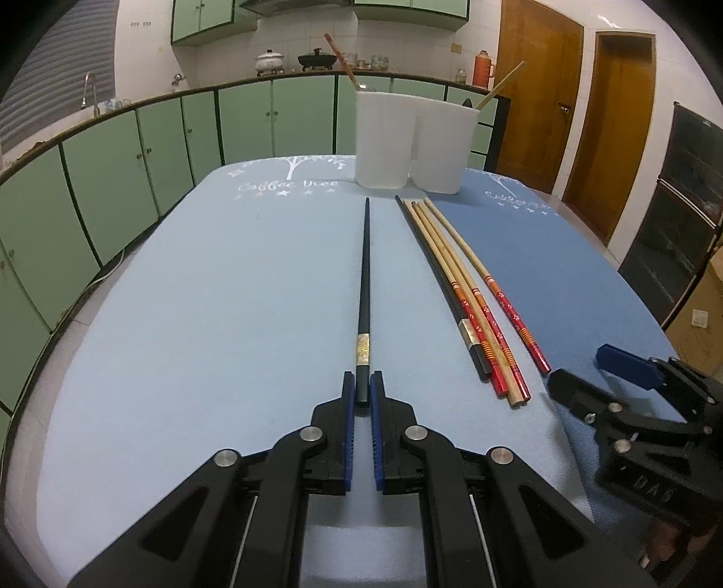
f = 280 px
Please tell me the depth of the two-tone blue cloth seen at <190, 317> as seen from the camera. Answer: ~15.9cm.
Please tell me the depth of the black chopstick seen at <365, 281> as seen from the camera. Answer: ~18.3cm.
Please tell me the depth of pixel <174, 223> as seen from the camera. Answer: ~25.2cm.
